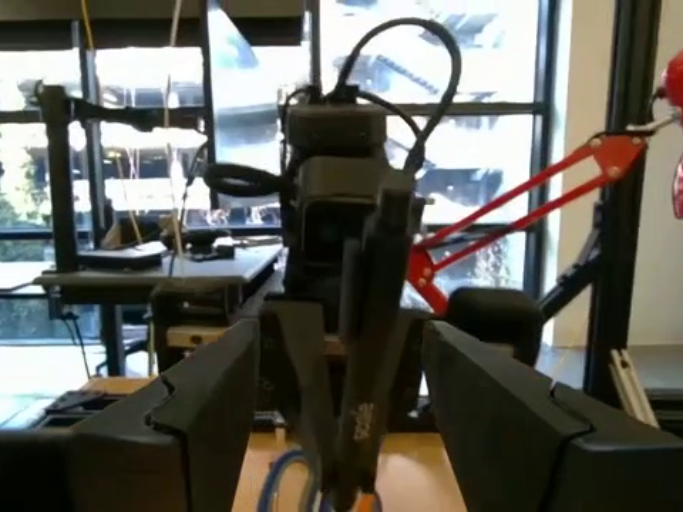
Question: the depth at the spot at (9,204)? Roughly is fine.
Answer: Measured from the camera, the spot at (9,204) is 2.9 metres away.

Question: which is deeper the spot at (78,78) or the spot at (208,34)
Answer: Measured from the camera, the farther of the spot at (78,78) and the spot at (208,34) is the spot at (78,78).

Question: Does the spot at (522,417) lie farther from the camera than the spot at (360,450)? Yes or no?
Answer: no

